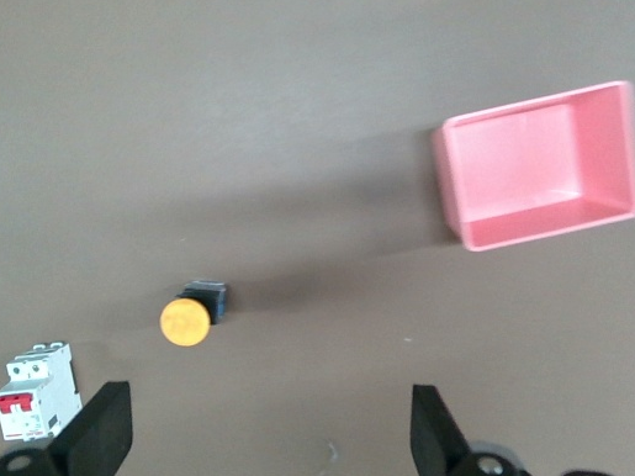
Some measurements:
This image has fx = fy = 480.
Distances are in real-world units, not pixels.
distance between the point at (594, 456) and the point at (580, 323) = 6 inches
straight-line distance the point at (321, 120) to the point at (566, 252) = 11 inches
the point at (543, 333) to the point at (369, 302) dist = 7 inches
